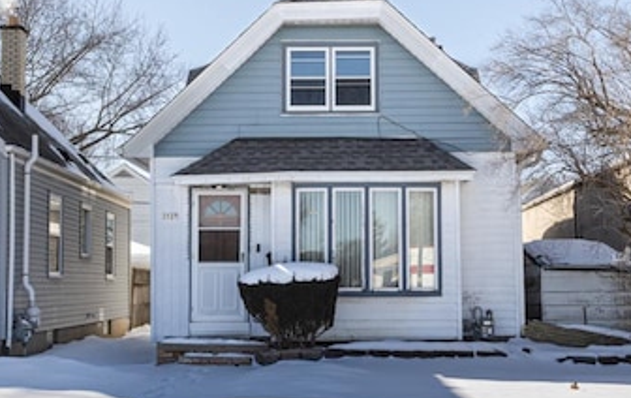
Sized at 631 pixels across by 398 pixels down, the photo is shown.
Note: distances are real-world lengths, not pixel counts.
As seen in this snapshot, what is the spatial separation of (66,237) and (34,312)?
2.95 m

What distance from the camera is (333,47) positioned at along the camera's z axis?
48.2 feet

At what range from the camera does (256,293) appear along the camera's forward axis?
12.3m

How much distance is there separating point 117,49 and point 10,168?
18.8 meters

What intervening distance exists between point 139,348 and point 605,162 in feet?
28.1

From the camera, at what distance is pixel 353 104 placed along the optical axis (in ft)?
48.2

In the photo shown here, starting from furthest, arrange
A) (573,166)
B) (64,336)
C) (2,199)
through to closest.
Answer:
(64,336) → (2,199) → (573,166)

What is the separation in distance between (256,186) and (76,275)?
492cm

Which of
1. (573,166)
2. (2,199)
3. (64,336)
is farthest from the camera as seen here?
(64,336)

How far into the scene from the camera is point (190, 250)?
1404cm

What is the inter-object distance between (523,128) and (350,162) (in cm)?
278

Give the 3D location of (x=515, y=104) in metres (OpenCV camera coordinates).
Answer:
(2.73, -1.29, 11.85)

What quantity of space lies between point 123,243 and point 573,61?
1255cm

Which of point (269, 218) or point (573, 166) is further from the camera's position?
point (269, 218)

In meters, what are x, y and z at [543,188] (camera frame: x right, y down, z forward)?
(3.14, -0.14, 11.89)

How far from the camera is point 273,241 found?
1356cm

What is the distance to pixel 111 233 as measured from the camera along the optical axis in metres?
19.7

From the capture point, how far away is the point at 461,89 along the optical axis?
14.5 metres

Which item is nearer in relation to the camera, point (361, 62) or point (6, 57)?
point (361, 62)

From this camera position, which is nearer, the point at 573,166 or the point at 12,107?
the point at 573,166

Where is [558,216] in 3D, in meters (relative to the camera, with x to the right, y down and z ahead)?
(5.66, 0.42, 20.10)

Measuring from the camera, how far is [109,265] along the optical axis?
1944 centimetres

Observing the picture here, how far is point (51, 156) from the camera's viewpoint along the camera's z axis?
1561 centimetres
